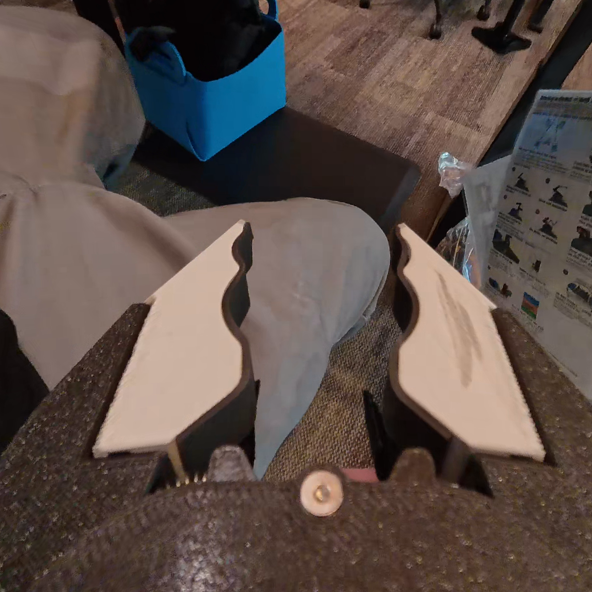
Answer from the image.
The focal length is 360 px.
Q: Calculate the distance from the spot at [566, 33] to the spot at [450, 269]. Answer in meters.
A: Roughly 0.701 meters.
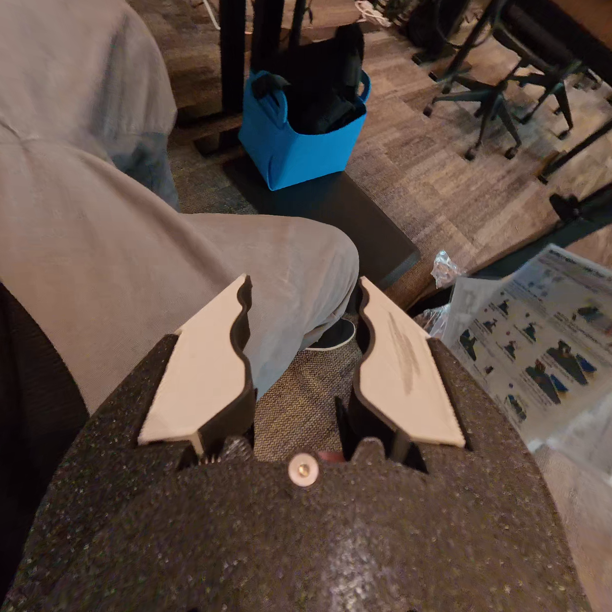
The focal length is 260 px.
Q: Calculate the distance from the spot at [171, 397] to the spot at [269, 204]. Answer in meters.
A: Roughly 1.040 meters.
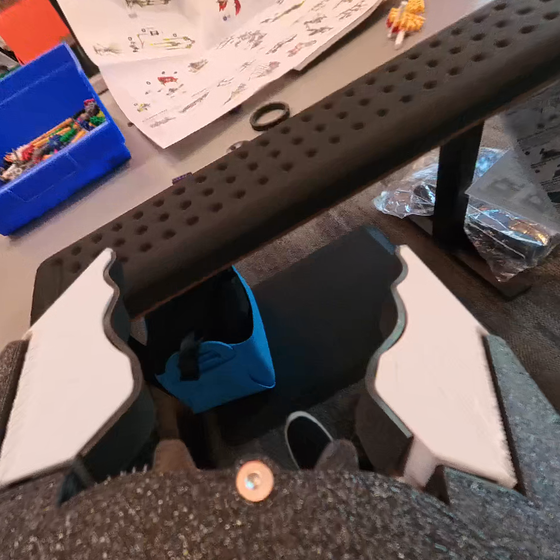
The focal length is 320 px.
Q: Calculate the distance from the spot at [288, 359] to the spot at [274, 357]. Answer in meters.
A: Roughly 0.050 meters.
